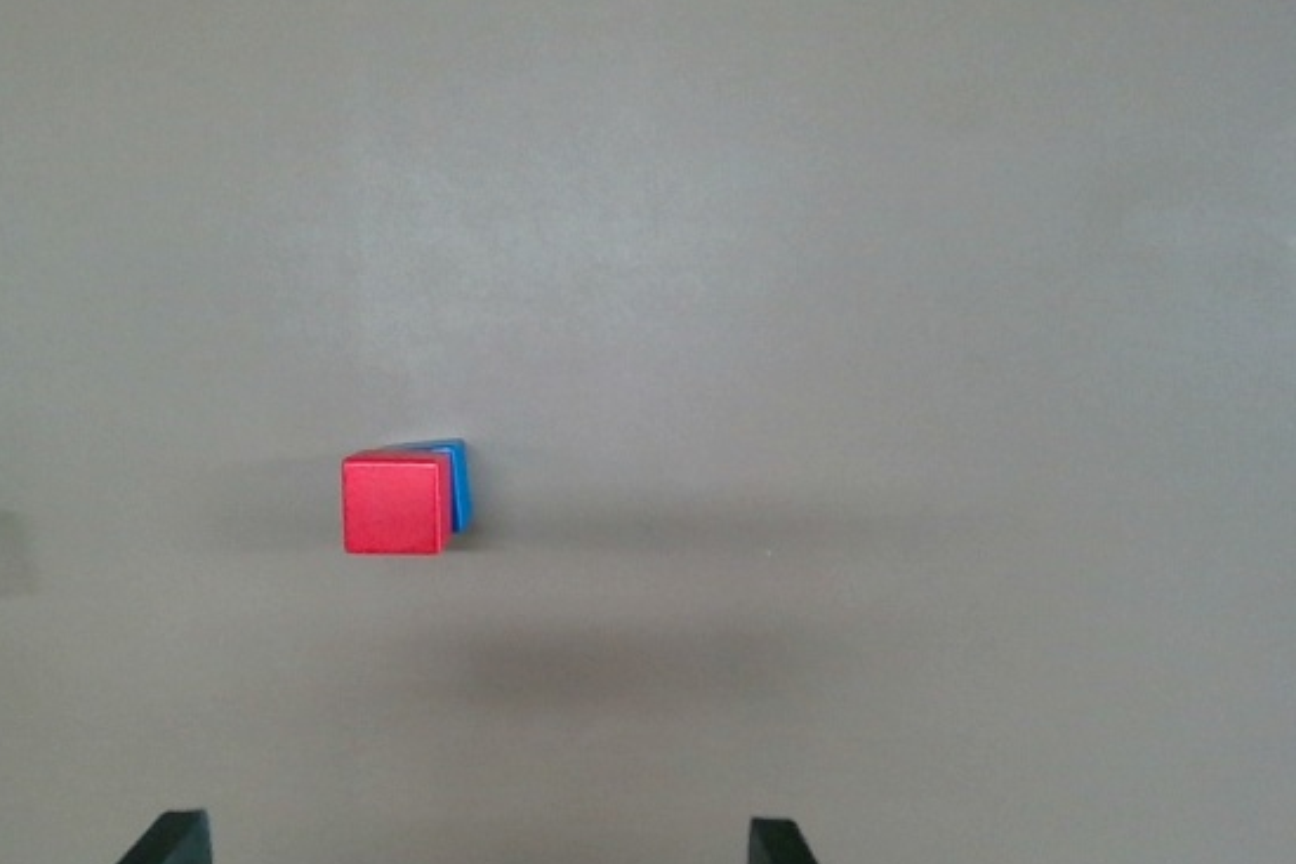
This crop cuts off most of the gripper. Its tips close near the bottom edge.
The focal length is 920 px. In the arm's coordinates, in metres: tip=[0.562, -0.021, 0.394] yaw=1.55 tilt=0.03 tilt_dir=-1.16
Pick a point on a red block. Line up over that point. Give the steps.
Red block: pixel (394, 504)
Going straight down, the gripper lands at: (540, 520)
Offset right in the image: about -0.070 m
Offset up in the image: about 0.023 m
Image right, in the arm's axes = (cos(yaw), sin(yaw)) = (cos(1.55), sin(1.55)) = (0.021, 1.000)
Image up, in the arm's axes = (-sin(yaw), cos(yaw)) = (-1.000, 0.021)
Move = offset right * image right + offset up * image up = -0.070 * (0.021, 1.000) + 0.023 * (-1.000, 0.021) = (-0.024, -0.070) m
New position = tip + move = (0.562, -0.021) + (-0.024, -0.070) = (0.538, -0.091) m
Length of the move = sqrt((-0.024)^2 + (-0.070)^2) = 0.074 m
Lined up already (within 0.02 m)? 0.074 >= 0.02, so no
